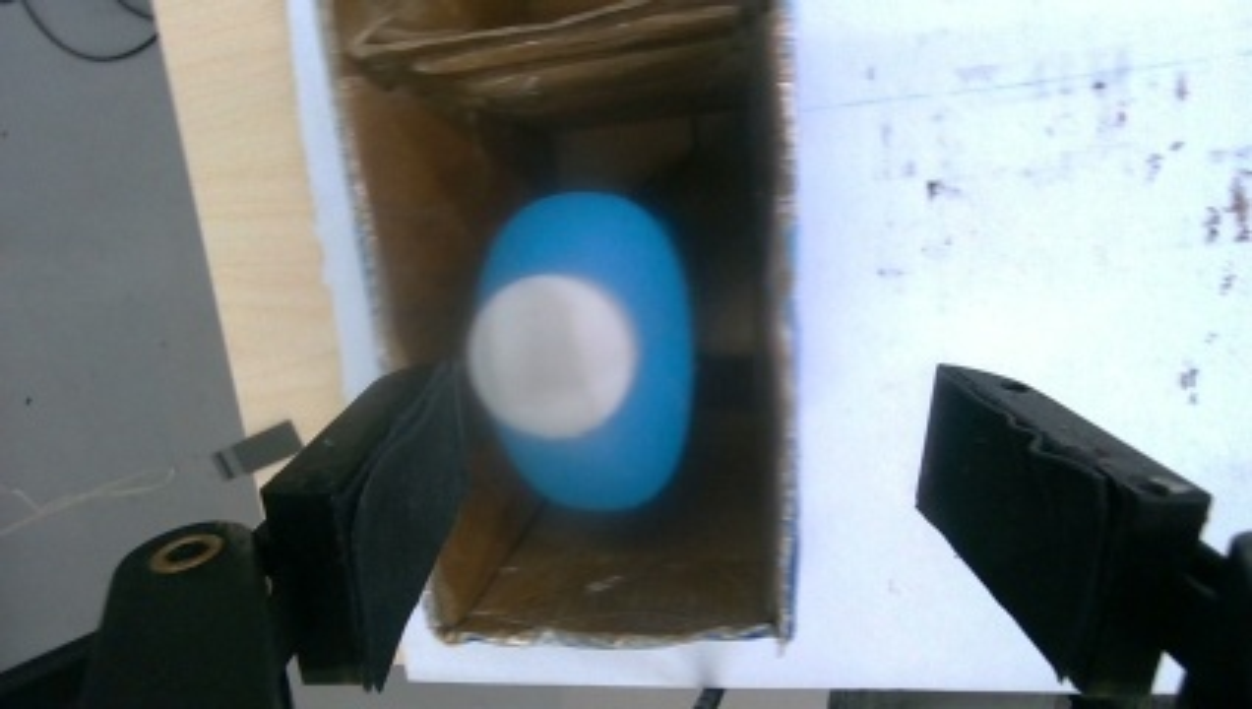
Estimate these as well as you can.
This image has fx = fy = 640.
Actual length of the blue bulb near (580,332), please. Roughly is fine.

77 mm

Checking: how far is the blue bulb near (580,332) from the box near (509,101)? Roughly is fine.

132 mm

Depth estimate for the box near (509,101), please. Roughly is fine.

219 mm

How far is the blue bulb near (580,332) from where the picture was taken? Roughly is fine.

121 mm

